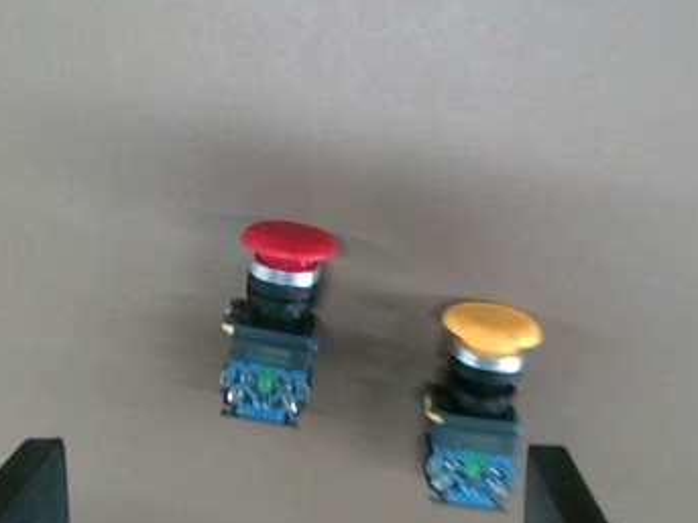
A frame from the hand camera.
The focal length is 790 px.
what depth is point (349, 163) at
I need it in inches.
13.0 inches or so.
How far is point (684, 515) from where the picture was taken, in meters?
0.360 meters, roughly.
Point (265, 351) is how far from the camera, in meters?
It's 0.320 meters away.
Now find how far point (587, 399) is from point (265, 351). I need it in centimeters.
Somewhere around 14.2 centimeters.
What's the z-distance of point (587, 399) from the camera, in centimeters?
Around 34.9 centimeters.
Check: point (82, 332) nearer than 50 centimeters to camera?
yep
